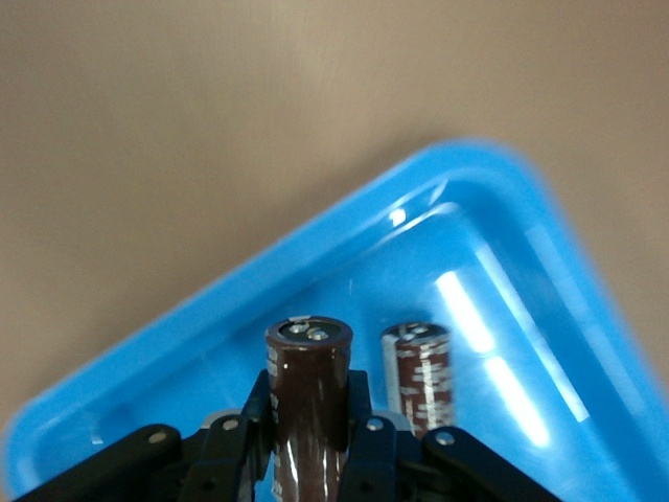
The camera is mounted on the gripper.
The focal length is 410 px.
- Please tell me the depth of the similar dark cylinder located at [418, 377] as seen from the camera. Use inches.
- 6.5 in.
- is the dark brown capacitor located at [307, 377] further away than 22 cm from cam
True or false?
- False.
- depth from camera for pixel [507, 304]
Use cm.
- 19.2 cm.
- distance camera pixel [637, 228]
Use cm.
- 19.0 cm.
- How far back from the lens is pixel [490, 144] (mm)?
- 187 mm.
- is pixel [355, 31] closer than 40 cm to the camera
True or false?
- True.
